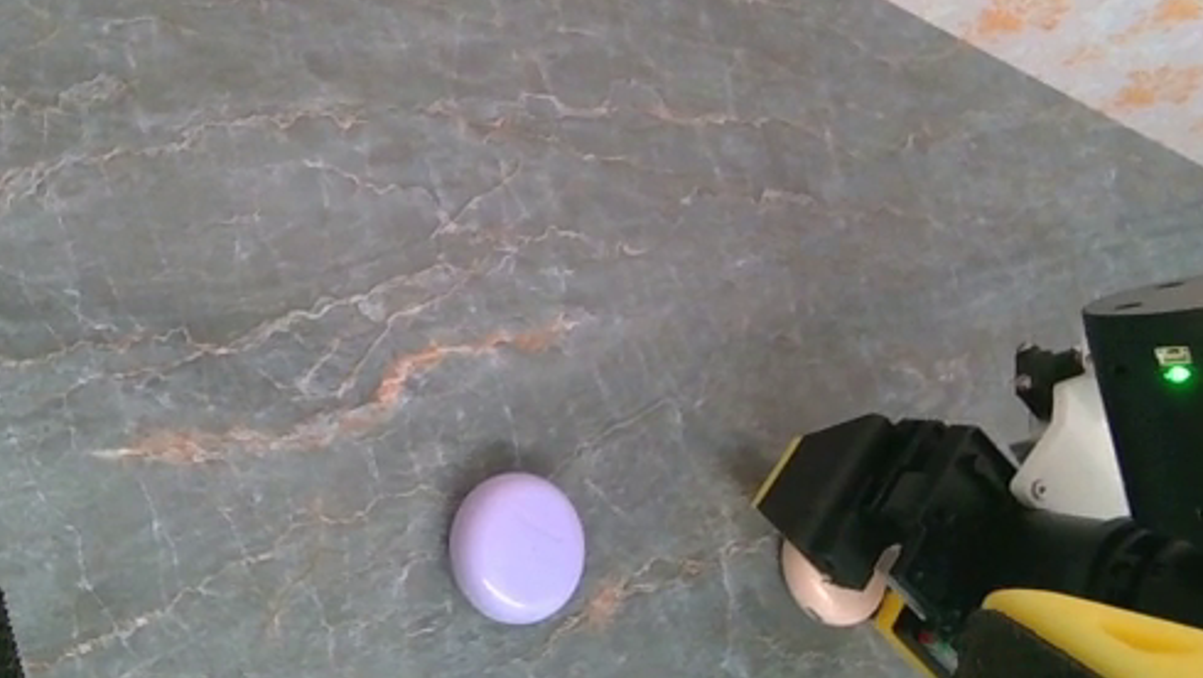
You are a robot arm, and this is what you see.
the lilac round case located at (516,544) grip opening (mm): 47
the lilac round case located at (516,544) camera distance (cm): 31.8
